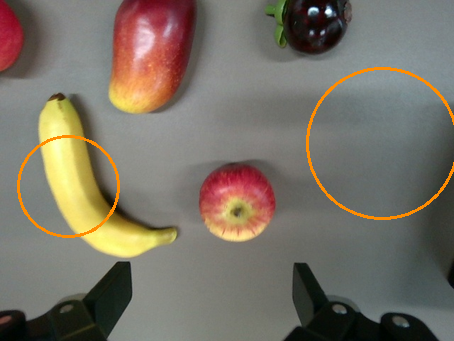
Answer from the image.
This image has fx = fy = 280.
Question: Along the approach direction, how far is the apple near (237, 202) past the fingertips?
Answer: 9.0 cm

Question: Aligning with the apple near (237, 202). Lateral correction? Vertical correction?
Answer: Right 1.8 cm; up 2.8 cm

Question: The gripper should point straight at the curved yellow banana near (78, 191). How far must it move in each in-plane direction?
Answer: Left 14.3 cm; up 3.4 cm

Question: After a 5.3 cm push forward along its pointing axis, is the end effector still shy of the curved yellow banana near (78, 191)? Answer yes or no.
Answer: Yes

